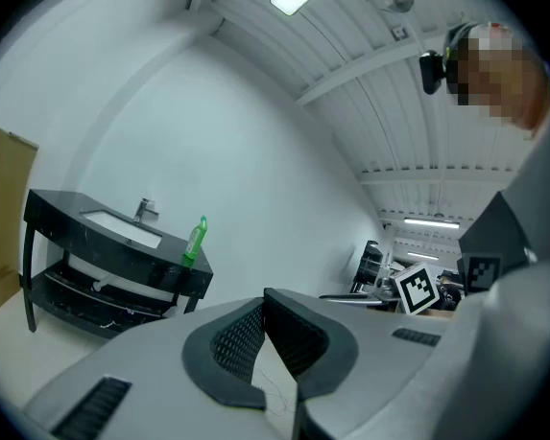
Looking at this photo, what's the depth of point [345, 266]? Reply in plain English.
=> Relative to the camera, point [345, 266] sits at a depth of 2.46 m.
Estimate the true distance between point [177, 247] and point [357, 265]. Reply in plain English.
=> The distance separating point [177, 247] and point [357, 265] is roughly 3.22 m.
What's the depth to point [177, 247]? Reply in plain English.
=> The scene depth at point [177, 247] is 0.70 m.
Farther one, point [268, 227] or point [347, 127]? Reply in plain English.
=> In this photo, of point [268, 227] and point [347, 127], the more distant one is point [347, 127].
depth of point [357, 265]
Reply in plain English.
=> Point [357, 265] sits 2.81 m from the camera.
